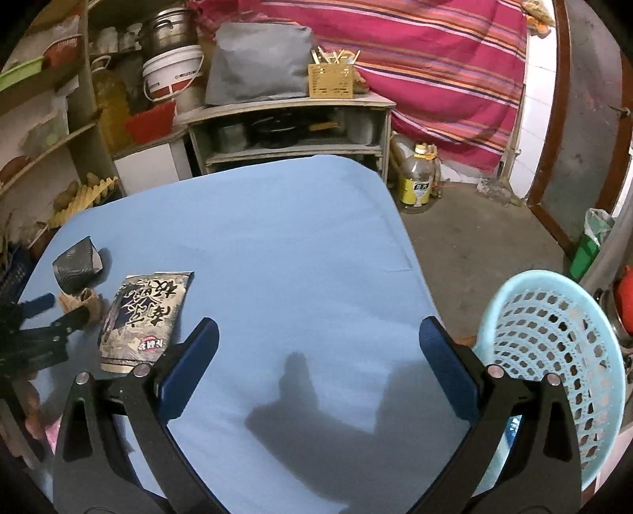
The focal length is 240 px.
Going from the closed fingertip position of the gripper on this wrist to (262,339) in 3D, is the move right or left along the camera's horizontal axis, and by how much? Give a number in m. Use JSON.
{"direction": "left", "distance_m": 0.043}

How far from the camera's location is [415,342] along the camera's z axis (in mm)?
170

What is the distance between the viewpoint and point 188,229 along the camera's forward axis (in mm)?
292

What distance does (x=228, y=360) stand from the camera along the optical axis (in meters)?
0.167

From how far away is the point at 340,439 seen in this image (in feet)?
0.402

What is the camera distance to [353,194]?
0.324 m

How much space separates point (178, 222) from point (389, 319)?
296mm

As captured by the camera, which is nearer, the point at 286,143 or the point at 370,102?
the point at 370,102

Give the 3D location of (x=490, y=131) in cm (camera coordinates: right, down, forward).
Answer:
(103.9, -71.8, 104.6)

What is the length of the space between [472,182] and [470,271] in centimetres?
83.0

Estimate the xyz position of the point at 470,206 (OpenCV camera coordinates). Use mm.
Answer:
(884, -261, 1188)

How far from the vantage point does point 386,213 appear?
0.335 meters

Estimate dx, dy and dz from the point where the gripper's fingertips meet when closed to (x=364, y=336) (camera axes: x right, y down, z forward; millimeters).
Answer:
(36, 29, 49)

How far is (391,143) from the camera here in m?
1.066

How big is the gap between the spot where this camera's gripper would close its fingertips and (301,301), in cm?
7.8

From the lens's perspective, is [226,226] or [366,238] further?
[226,226]

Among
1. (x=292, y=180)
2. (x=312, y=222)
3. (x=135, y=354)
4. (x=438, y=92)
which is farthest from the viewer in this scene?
(x=438, y=92)

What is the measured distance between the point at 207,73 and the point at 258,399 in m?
1.244

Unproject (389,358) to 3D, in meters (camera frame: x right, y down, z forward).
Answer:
(0.054, 0.079, 0.163)

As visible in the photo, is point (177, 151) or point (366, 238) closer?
point (366, 238)

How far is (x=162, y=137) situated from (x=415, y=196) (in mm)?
1131

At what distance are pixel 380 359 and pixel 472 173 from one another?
1.595 metres

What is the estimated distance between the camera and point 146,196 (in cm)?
36.7

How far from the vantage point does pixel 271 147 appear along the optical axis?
888mm

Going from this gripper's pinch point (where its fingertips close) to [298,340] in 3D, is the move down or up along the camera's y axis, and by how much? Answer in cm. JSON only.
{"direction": "down", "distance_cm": 3.2}

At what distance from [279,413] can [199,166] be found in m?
0.962

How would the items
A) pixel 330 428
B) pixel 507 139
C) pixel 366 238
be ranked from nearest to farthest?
pixel 330 428, pixel 366 238, pixel 507 139
